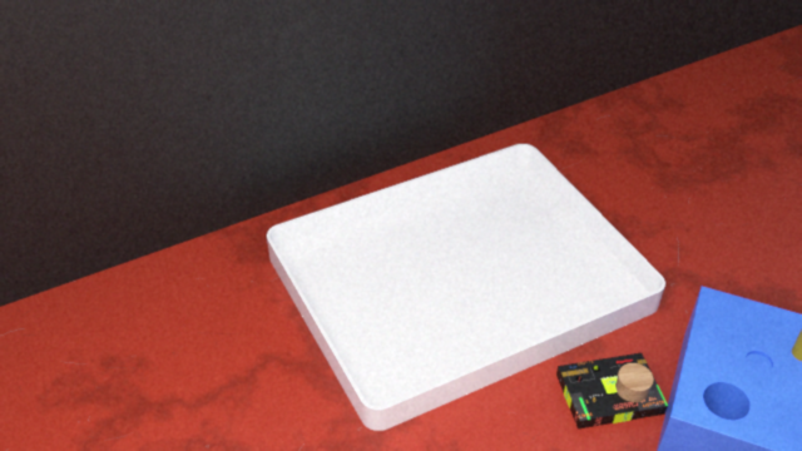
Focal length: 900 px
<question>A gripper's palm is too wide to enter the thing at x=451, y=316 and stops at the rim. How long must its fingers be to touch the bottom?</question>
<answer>approximately 2.3 cm</answer>
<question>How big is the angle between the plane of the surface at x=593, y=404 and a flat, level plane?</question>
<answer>approximately 0 degrees</answer>
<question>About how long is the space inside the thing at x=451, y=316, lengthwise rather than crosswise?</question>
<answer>approximately 25.1 cm</answer>
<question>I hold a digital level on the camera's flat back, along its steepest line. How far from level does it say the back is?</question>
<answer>approximately 46 degrees</answer>
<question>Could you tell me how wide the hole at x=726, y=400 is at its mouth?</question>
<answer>approximately 2.9 cm</answer>
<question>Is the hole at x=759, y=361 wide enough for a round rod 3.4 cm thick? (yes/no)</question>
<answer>no</answer>
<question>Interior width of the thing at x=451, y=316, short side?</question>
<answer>approximately 19.5 cm</answer>
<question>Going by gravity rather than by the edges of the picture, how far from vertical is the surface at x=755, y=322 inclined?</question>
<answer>approximately 90 degrees</answer>
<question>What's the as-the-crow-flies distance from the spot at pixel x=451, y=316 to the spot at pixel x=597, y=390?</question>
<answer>approximately 12.4 cm</answer>
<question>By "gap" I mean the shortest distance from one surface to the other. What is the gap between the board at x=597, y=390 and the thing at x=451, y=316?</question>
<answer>approximately 1.4 cm</answer>
